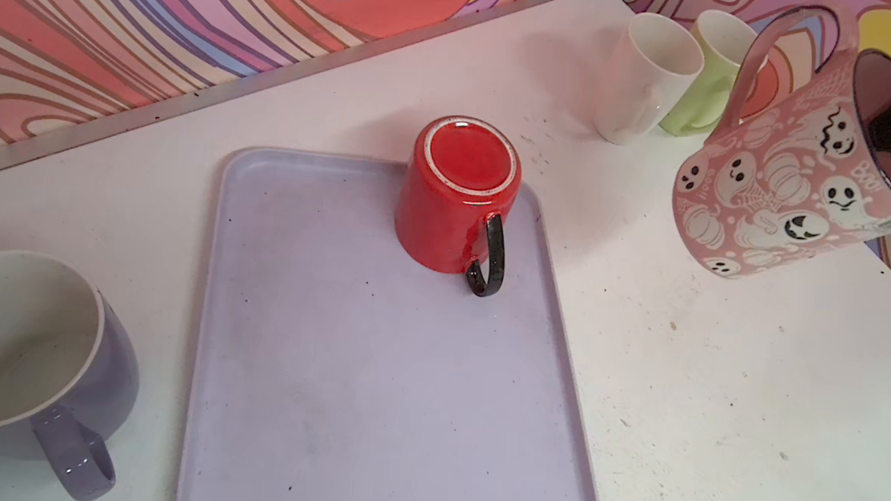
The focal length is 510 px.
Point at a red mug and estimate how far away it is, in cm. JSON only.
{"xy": [458, 196], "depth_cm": 35.6}
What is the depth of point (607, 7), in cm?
68.6
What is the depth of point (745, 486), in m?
0.417
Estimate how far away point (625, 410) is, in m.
0.418
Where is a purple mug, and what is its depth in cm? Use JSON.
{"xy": [2, 354], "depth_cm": 29.6}
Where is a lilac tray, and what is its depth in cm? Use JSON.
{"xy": [374, 439], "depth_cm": 35.0}
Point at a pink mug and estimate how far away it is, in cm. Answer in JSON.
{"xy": [786, 186], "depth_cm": 27.3}
